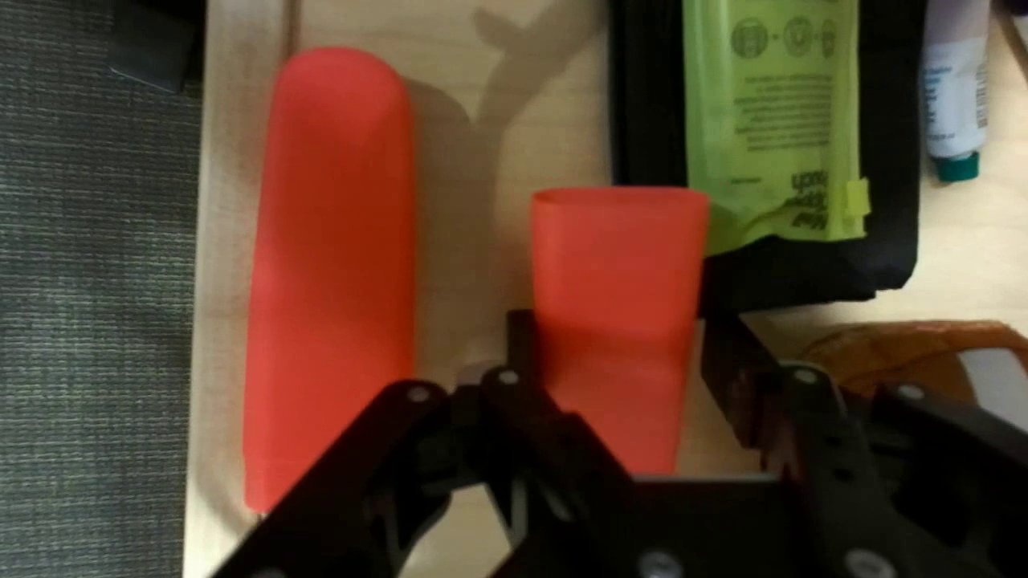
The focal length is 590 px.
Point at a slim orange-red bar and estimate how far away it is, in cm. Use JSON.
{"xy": [619, 238], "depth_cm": 14.1}
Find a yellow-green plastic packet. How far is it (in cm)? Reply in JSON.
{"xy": [773, 101], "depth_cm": 15.3}
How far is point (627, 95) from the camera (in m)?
0.16
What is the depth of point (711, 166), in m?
0.15
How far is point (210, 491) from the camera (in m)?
0.16
